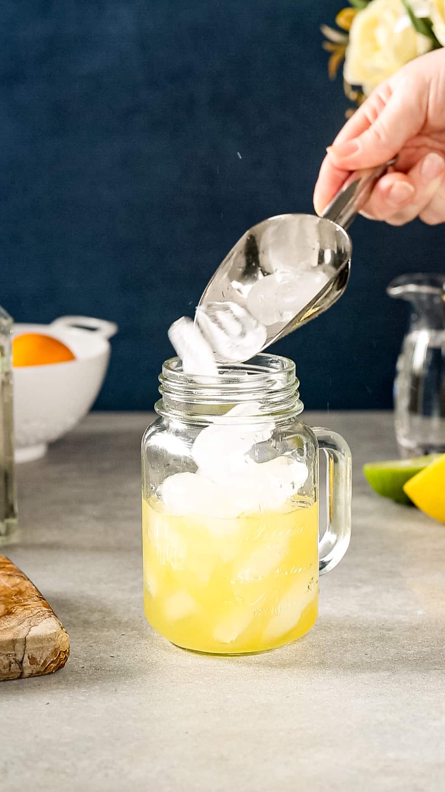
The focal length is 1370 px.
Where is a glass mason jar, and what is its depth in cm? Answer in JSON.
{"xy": [237, 508], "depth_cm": 56.3}
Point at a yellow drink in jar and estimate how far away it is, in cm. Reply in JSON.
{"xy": [231, 577], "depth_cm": 56.6}
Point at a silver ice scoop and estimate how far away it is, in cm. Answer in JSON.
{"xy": [282, 274], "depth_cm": 64.7}
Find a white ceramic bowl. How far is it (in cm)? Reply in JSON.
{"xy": [59, 384], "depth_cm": 85.9}
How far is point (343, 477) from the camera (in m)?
0.61
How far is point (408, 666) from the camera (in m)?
0.58
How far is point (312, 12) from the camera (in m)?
0.96
